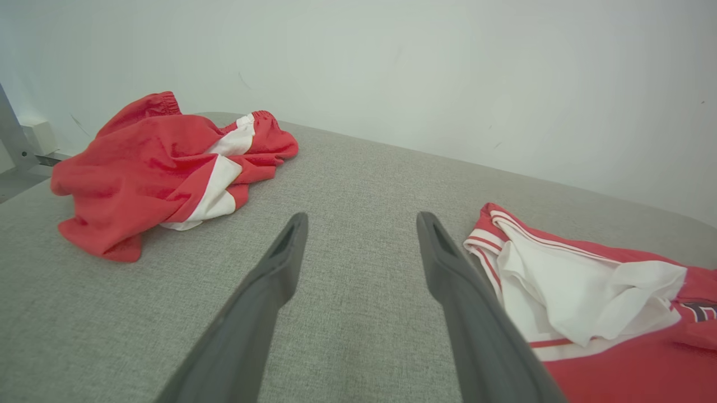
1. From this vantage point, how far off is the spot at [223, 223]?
Approximately 23cm
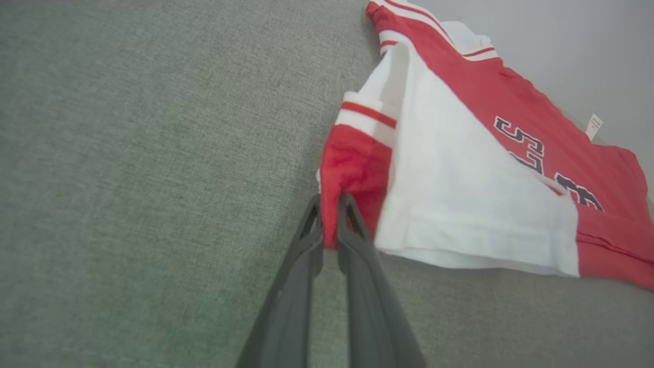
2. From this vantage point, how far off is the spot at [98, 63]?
Approximately 11cm
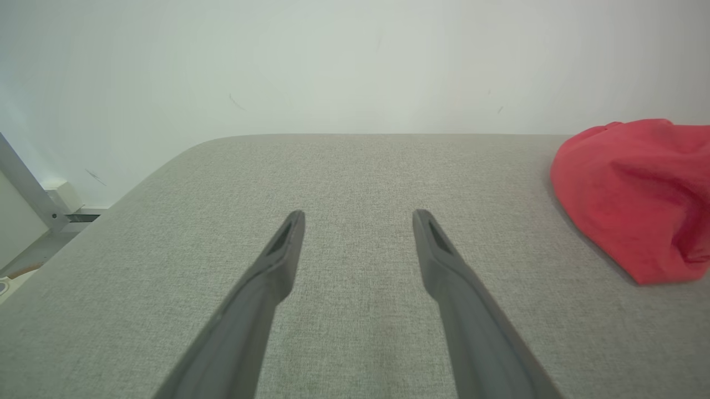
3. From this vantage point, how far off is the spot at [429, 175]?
Approximately 31cm
